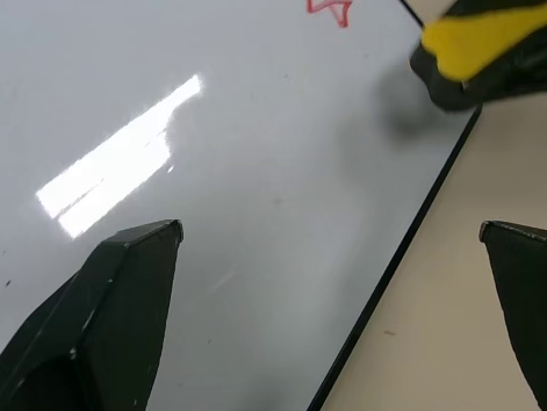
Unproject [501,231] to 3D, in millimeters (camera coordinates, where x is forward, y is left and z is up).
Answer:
(96, -49, -6)

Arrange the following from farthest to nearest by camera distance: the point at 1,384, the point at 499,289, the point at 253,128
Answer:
1. the point at 253,128
2. the point at 499,289
3. the point at 1,384

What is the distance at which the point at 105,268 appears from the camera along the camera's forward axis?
0.072m

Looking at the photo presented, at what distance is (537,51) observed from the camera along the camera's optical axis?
140mm

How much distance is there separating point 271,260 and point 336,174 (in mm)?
49

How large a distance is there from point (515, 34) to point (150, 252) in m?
0.142

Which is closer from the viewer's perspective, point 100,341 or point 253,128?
point 100,341

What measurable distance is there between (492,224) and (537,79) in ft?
0.233

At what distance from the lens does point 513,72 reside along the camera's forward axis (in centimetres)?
14.2

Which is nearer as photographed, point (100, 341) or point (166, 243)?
point (100, 341)

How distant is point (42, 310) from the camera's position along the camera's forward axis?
6.7 cm

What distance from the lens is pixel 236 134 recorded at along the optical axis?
0.174 m

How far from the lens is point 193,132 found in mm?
166

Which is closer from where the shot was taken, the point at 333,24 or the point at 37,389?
the point at 37,389

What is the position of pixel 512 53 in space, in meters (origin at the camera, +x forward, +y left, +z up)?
(0.143, -0.078, 0.049)

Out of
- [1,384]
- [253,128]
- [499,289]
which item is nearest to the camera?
[1,384]

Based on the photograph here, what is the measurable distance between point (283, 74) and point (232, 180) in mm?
54

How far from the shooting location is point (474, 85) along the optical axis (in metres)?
0.147

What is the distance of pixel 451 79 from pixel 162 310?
0.119 meters

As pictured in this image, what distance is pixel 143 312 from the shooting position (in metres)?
0.079

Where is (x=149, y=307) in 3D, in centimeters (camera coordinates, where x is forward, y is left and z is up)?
(8.2, 2.2, -1.8)

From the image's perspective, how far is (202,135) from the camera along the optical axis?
168 millimetres
